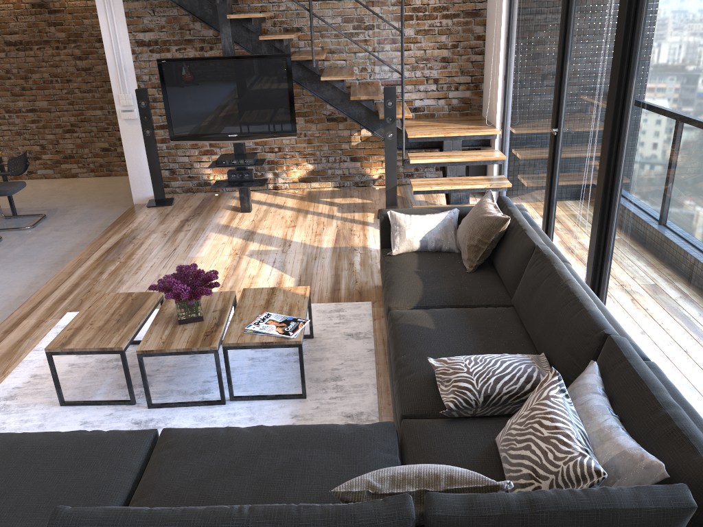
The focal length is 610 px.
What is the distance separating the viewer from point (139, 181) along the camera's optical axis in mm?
6879

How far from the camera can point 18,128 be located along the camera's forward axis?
27.5 feet

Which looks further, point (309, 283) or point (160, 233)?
point (160, 233)

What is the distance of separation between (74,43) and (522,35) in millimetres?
5862

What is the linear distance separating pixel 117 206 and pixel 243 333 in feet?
15.9

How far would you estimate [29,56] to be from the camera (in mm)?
8007

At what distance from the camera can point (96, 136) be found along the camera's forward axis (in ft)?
27.6

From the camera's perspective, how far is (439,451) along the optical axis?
7.24 feet

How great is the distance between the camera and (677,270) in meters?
2.78

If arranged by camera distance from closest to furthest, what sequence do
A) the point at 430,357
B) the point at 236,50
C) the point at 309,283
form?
the point at 430,357, the point at 309,283, the point at 236,50

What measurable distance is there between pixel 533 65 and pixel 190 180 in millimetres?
3894

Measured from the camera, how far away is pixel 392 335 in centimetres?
309

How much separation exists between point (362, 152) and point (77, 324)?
4.12m

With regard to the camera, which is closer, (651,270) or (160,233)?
(651,270)

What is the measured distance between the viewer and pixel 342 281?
4526 millimetres

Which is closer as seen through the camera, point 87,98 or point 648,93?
point 648,93

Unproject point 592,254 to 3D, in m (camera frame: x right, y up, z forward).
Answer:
(1.45, 0.11, 3.65)

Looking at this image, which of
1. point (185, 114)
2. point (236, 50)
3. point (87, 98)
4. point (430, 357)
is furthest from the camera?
point (87, 98)

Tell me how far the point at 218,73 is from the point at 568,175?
3200 mm

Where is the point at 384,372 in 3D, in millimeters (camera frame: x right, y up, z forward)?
(185, -553, 3386)

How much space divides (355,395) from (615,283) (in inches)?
63.8

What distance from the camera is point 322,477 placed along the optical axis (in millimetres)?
2108

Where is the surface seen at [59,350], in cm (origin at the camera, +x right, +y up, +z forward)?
(-147, -39, 306)
